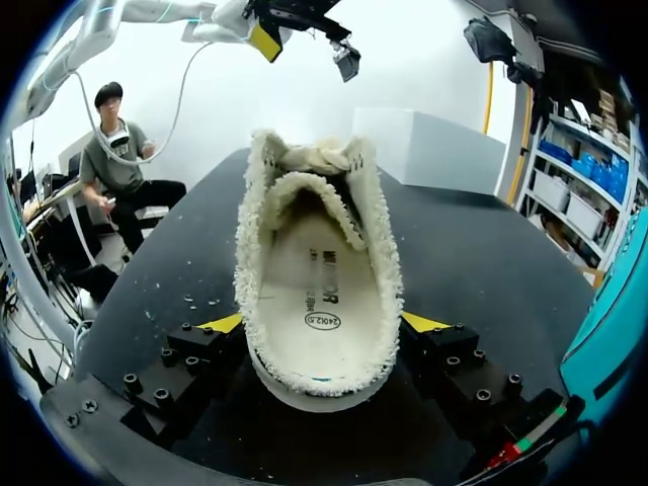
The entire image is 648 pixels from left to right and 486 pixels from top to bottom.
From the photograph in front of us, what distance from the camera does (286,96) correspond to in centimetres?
117.8

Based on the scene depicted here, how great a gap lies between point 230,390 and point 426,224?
0.26 metres

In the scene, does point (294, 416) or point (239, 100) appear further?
point (239, 100)

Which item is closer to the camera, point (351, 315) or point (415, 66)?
point (351, 315)

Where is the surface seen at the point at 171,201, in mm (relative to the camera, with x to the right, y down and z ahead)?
(-1015, -251, 1132)

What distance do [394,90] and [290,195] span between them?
1.57 meters

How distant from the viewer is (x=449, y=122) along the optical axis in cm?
30.4

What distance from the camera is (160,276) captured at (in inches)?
5.58

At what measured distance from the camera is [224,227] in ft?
0.70

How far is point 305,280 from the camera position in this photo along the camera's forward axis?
12.4 centimetres

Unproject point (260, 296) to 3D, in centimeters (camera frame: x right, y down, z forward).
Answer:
(-3.4, 2.9, 10.6)

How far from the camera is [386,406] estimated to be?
8.2 cm

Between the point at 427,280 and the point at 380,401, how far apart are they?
0.356 ft

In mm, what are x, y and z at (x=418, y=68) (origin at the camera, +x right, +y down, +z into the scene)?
(682, -1263, 1083)

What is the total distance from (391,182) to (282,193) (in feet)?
0.99

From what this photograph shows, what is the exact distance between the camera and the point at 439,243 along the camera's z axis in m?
0.21

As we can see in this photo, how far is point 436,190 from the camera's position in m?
0.37

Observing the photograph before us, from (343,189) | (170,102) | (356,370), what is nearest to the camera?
(356,370)

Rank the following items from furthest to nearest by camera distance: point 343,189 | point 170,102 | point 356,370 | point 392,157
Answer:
1. point 170,102
2. point 392,157
3. point 343,189
4. point 356,370

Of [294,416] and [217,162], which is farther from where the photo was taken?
[217,162]

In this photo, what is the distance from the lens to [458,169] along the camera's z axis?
36.4 centimetres

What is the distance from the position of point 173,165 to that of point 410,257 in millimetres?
1750

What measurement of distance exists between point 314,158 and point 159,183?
1.32 meters
